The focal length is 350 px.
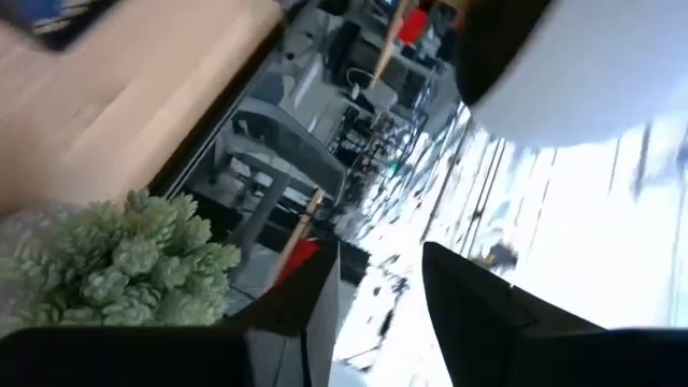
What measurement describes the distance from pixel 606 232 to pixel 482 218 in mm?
1217

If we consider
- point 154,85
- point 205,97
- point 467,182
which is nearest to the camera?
point 154,85

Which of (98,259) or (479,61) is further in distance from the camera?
(479,61)

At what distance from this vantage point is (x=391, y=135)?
5.217 meters

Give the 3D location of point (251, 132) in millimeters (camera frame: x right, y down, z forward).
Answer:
(-420, -278, 1535)

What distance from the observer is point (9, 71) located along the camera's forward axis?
0.175m

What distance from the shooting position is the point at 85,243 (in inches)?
7.12

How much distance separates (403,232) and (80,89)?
429.7 centimetres

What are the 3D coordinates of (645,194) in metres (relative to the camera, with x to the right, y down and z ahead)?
(2.523, -0.012, 2.883)

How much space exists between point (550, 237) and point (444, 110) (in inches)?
91.65

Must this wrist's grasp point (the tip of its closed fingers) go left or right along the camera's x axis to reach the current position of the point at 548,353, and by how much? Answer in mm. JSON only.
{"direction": "right", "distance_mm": 18}

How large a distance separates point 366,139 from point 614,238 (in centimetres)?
332.3

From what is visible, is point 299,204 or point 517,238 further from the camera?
point 517,238

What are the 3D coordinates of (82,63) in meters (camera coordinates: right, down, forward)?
(-0.162, -0.081, 0.211)

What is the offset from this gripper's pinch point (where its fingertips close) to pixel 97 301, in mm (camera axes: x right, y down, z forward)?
(-136, 35, 65)

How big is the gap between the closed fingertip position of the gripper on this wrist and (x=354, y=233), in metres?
4.585

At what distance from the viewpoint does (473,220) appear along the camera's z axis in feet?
13.139

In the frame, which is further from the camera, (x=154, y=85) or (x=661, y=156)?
(x=661, y=156)

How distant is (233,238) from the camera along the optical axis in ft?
6.159

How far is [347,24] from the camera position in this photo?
288.7 centimetres

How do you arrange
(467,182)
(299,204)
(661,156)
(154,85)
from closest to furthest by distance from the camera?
(154,85)
(299,204)
(661,156)
(467,182)

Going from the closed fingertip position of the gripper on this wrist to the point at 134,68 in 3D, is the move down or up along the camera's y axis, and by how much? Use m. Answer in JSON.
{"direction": "up", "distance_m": 0.112}

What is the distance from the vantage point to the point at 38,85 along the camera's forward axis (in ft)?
0.630

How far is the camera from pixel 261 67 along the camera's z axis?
1.358ft

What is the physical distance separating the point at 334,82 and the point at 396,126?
235.1cm

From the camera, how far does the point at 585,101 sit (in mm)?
293

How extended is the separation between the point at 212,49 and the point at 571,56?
0.313 metres
